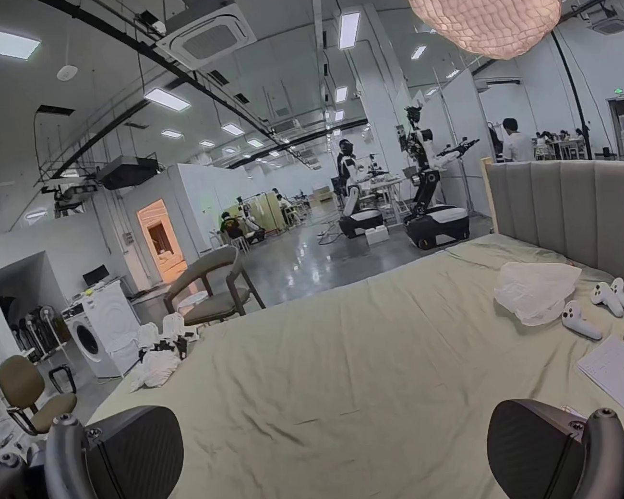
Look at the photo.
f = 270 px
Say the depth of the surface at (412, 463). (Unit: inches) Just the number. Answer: 13.5
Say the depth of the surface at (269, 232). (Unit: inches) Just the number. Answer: 309.8
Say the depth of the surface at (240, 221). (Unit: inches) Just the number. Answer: 288.5
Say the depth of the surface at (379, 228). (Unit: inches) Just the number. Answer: 147.7
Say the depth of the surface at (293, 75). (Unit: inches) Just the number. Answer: 280.1
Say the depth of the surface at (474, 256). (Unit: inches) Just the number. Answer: 40.4
